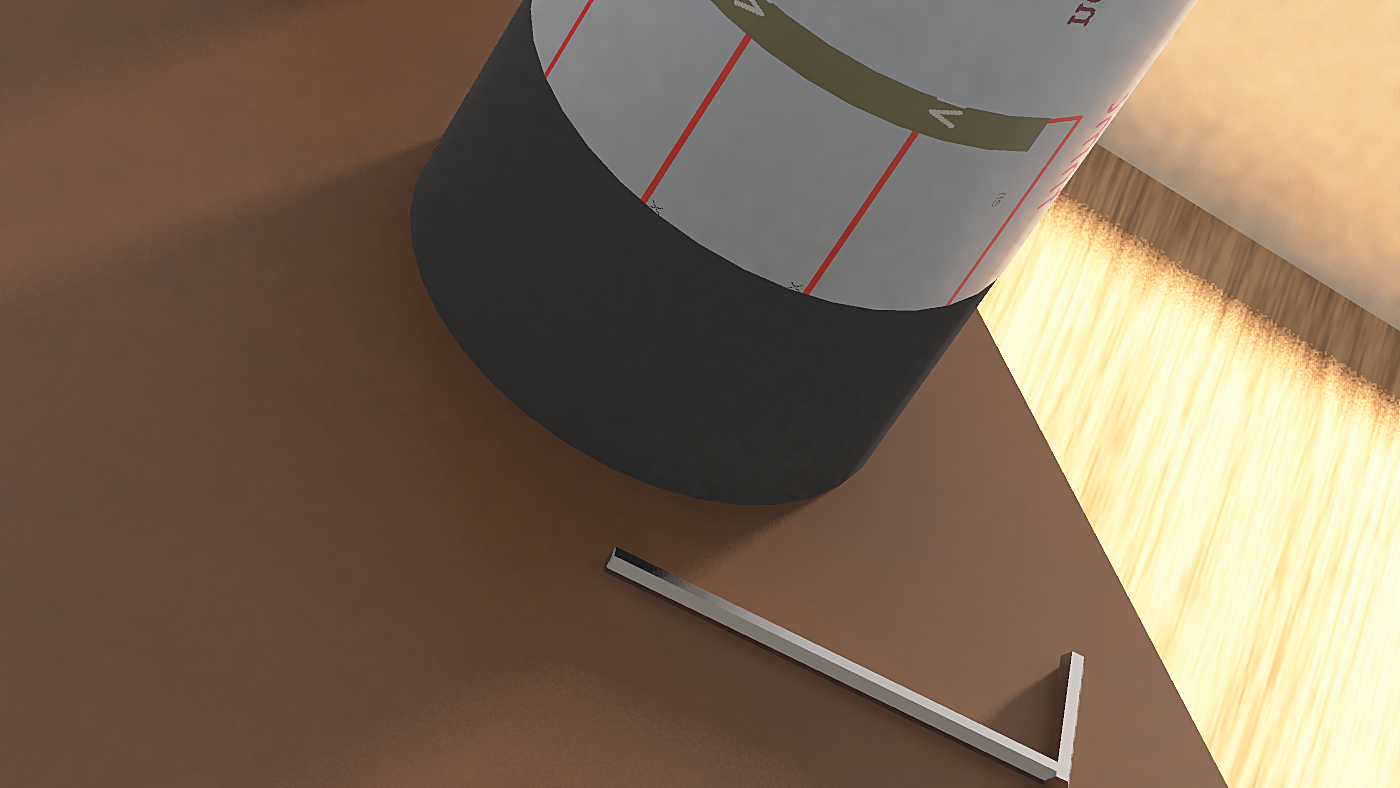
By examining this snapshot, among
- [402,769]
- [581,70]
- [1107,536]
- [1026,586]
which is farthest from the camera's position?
[1107,536]

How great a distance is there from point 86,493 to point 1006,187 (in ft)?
0.412

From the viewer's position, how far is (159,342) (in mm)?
604

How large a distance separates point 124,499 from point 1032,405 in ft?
3.940

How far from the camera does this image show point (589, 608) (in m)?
0.607

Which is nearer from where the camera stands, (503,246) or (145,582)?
(145,582)

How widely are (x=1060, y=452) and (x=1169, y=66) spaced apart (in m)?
0.210

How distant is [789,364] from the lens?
61.6 centimetres

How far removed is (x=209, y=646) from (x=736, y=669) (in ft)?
0.257

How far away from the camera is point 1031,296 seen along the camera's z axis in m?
1.814

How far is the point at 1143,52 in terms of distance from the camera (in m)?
0.596

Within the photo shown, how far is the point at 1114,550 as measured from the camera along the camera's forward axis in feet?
5.662

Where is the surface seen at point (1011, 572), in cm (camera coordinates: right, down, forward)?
(4.4, 2.5, 65.4)

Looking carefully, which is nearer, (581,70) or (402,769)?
(402,769)

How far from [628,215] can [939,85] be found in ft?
0.159

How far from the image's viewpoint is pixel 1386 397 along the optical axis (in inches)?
74.09

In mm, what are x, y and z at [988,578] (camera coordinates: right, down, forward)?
(41, 26, 651)

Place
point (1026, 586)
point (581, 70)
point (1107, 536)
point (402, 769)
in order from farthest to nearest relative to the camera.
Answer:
point (1107, 536) → point (1026, 586) → point (581, 70) → point (402, 769)

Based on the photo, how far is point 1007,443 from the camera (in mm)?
675

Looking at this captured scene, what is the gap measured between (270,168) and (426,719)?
0.320 ft

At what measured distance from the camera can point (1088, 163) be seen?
1.899 metres

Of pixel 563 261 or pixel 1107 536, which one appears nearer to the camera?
pixel 563 261

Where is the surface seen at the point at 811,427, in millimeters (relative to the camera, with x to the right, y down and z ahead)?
(15, 5, 628)
